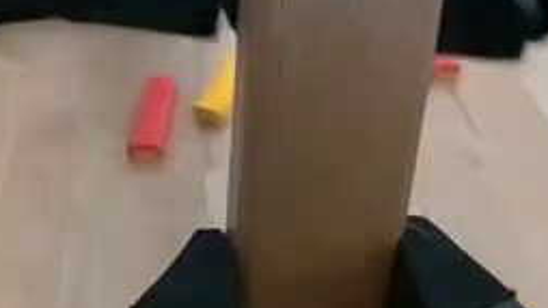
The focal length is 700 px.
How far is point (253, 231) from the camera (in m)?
0.10
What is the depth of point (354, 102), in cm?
8.8
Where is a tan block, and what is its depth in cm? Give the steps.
Pixel: (333, 128)
Opposite edges: (231, 145), (416, 157)
Span in pixels = √((416 − 231)² + (157 − 145)²) = 185 px
True span ≈ 2.4 cm
Distance = focal length × true span ÷ span in pixels = 700 × 2.4 ÷ 185 = 9.1 cm
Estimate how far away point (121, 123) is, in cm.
51.7
